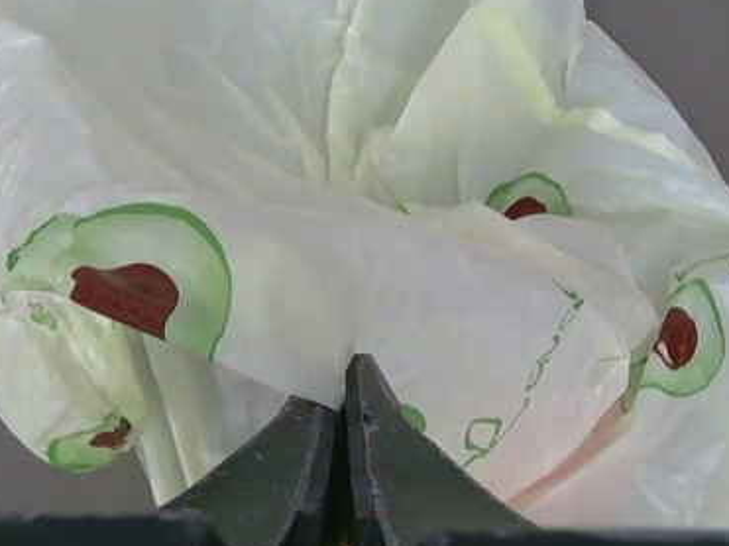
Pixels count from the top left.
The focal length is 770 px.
Please report the distance between the lens and the surface at column 79, row 105. Use centimetres.
16.7 cm
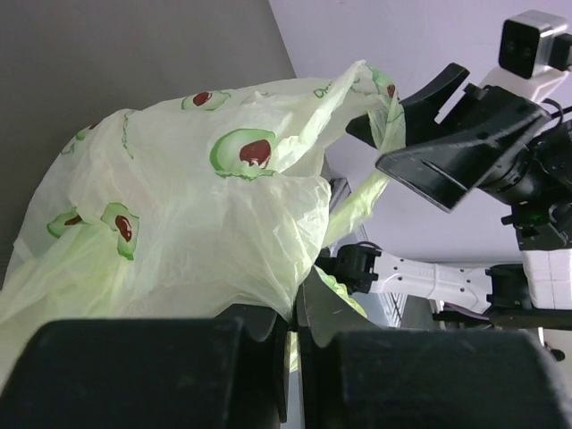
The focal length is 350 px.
Please report the distance between the lens and the surface at column 526, row 227. Use centimetres.
36.1 cm
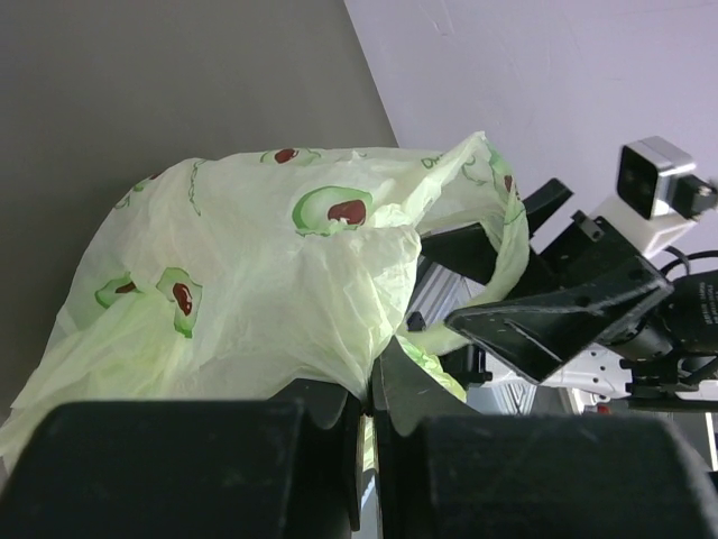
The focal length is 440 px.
Please report the distance between the lens and the surface at column 686, row 218. Use centimetres.
27.7 cm
